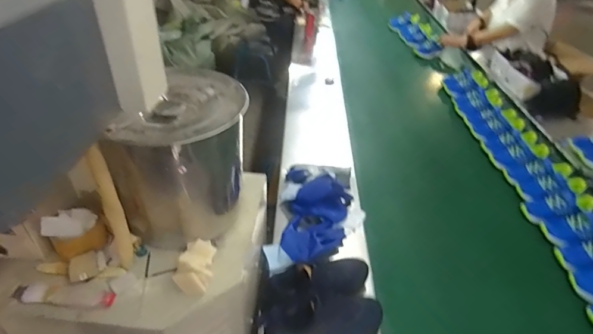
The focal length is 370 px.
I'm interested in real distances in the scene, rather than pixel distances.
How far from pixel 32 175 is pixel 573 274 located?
3.680 feet

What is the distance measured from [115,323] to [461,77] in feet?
5.609

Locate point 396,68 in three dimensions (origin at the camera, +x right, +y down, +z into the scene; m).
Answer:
(0.534, -0.522, 1.975)

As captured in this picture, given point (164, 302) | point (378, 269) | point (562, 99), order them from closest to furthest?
1. point (164, 302)
2. point (378, 269)
3. point (562, 99)

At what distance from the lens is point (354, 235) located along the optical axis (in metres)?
0.945

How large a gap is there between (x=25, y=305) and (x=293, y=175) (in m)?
0.720

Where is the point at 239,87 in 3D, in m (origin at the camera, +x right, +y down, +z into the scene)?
(-0.103, -0.142, 0.663)

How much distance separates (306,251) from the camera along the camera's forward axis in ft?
2.958

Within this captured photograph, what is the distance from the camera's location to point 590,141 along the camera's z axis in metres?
1.325

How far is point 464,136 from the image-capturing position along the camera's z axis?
56.27 inches

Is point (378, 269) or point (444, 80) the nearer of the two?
point (378, 269)

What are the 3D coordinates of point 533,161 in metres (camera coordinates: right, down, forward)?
(0.783, -0.019, 1.224)

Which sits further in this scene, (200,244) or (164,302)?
(200,244)

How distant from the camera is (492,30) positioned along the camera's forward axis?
6.757 ft

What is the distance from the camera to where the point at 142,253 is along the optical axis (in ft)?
2.203

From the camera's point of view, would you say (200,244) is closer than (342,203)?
Yes

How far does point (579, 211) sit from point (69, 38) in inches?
48.88

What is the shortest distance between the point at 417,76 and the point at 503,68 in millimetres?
424

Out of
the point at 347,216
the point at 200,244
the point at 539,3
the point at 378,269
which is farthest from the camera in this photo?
the point at 539,3

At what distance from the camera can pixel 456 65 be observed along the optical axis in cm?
214.6

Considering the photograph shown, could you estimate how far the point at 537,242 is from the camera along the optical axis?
101.9cm

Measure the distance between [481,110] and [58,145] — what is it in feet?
5.021

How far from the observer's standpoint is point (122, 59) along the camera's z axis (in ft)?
1.285
